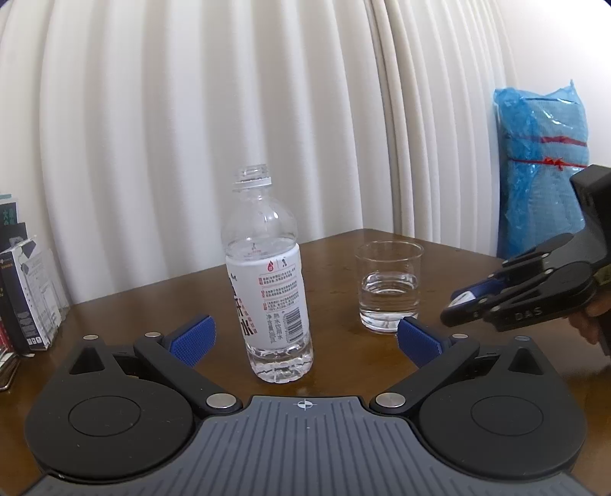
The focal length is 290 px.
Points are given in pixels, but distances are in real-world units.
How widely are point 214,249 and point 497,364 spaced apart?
1.960 ft

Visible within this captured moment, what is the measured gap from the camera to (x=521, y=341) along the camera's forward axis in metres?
0.08

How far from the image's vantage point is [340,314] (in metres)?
0.33

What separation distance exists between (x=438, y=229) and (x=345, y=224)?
1.193 ft

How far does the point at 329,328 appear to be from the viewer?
30.6 cm

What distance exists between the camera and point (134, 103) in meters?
0.43

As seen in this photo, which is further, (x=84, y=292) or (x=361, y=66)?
(x=361, y=66)

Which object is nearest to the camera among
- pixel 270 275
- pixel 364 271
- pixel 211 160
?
pixel 270 275

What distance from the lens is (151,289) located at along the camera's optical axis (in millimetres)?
465

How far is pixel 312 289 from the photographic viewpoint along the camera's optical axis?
0.41 meters

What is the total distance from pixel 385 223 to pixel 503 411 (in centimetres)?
78.1

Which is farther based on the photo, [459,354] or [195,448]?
[459,354]

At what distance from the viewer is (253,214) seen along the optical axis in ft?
0.64

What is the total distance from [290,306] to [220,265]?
394mm

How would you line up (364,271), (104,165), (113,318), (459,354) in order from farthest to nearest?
1. (104,165)
2. (113,318)
3. (364,271)
4. (459,354)

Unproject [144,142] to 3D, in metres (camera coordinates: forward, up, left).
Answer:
(0.476, 0.223, 0.328)

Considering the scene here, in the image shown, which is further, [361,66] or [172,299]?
[361,66]

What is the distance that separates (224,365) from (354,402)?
22.5 cm

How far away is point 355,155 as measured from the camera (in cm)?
71.2

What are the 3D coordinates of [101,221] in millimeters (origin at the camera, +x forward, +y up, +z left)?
(448, 62, 403)

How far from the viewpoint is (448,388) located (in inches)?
2.43

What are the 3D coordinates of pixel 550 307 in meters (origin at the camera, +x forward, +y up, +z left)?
(0.140, -0.037, -0.165)

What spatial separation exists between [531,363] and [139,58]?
0.70 meters
